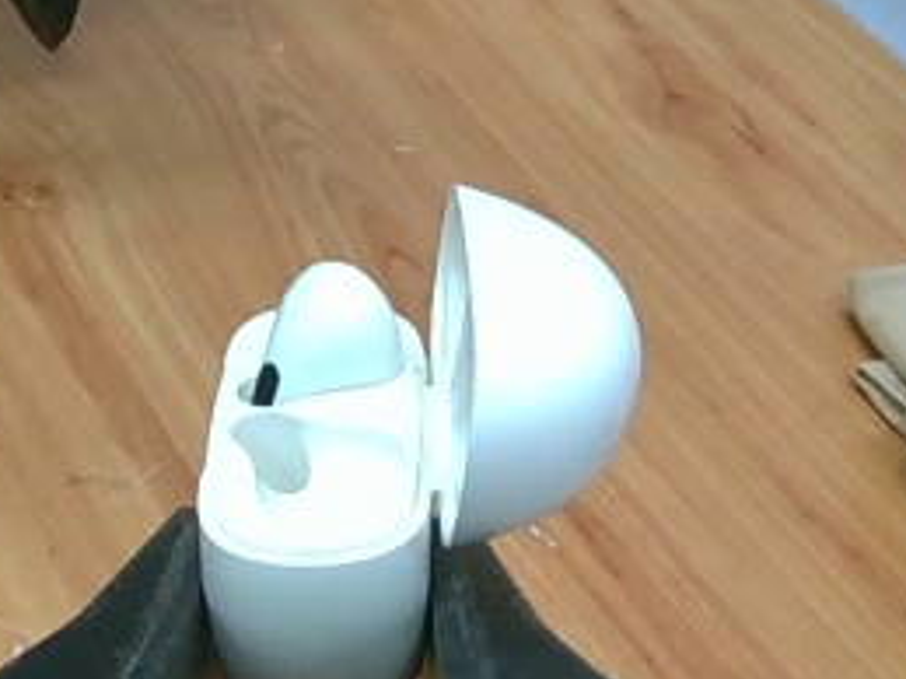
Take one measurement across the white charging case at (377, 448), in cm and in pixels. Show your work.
Actual span ≈ 4.8 cm
Opposite edges: (215, 637), (565, 232)
Apparent span = sqrt((565 - 215)^2 + (637 - 232)^2) = 535 px
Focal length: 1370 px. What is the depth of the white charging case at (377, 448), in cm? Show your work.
Depth = focal length * actual span / apparent span = 1370 * 4.8 / 535 = 12.3 cm
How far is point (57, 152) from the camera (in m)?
0.424
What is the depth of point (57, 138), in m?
0.428
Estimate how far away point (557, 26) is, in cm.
56.7
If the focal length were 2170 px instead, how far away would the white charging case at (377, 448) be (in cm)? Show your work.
Depth = focal length * actual span / apparent span = 2170 * 4.8 / 535 = 19.5 cm
